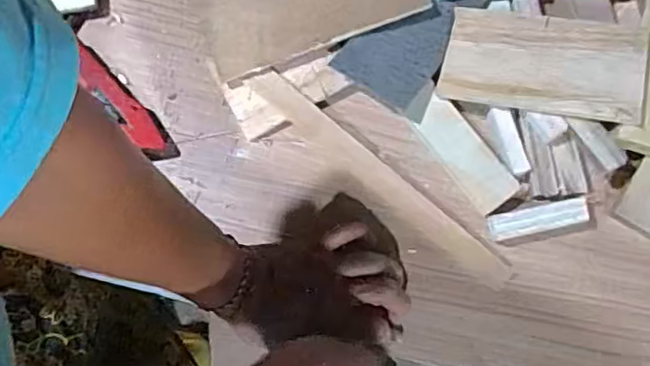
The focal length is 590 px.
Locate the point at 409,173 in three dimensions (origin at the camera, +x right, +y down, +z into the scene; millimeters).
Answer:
(65, -8, 453)

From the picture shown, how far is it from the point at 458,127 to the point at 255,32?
0.176m

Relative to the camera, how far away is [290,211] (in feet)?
1.486

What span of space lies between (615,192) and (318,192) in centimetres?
22.6

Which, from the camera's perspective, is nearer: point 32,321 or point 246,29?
point 32,321

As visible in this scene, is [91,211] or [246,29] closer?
[91,211]

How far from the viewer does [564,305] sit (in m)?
0.427

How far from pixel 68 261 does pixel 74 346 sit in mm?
177

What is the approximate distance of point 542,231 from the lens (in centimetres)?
43.4

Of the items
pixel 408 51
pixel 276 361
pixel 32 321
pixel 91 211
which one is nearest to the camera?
pixel 91 211

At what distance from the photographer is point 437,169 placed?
0.450 meters

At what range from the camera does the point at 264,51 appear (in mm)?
462

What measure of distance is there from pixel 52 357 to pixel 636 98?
445 millimetres

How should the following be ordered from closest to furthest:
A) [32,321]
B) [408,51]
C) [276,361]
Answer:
[276,361], [32,321], [408,51]

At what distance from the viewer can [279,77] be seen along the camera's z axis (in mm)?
463

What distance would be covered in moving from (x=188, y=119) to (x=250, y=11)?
3.92 inches

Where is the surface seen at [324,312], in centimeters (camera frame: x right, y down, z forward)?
(0.0, 8.7, 39.4)

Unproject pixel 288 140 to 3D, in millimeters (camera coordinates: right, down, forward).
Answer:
(-29, -33, 466)

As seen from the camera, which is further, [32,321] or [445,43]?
[445,43]

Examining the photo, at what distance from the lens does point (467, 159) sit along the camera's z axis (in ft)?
1.459

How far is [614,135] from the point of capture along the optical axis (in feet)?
1.379

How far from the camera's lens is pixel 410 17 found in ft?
1.514

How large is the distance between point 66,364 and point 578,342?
1.184 feet
